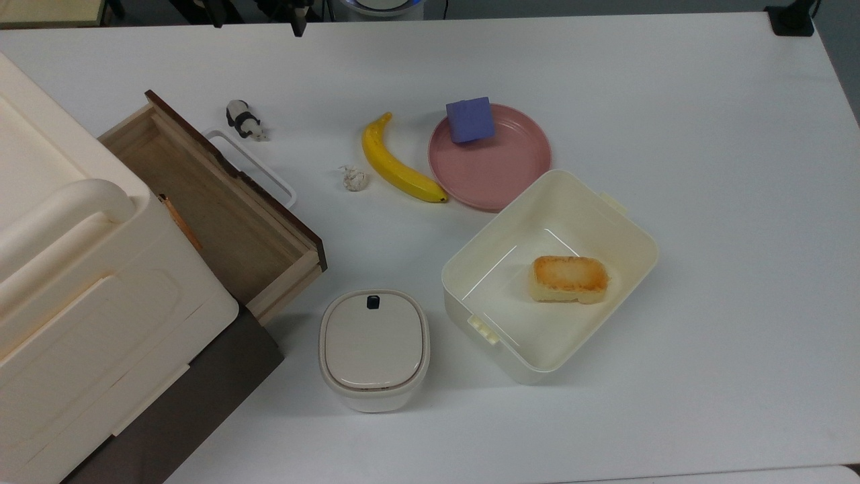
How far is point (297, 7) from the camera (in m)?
0.599
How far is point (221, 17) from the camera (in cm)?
64.7
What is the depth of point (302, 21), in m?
0.616
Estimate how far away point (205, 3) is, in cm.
61.7
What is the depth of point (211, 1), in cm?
62.3
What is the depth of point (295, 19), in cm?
61.4
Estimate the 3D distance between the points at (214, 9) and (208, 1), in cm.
1.4
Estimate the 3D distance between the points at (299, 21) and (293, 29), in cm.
1.1
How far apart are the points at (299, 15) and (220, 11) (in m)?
0.101
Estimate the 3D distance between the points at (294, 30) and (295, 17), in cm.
1.6
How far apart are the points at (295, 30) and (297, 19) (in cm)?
1.3
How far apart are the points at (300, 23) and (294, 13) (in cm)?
1.3
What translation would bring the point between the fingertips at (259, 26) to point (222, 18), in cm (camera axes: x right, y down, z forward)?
-4.1, -1.0, 0.2
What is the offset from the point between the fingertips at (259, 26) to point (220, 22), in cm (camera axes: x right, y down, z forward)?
-4.3, -0.4, 0.0
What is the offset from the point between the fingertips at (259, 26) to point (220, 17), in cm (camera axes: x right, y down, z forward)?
-4.2, -0.9, -0.2
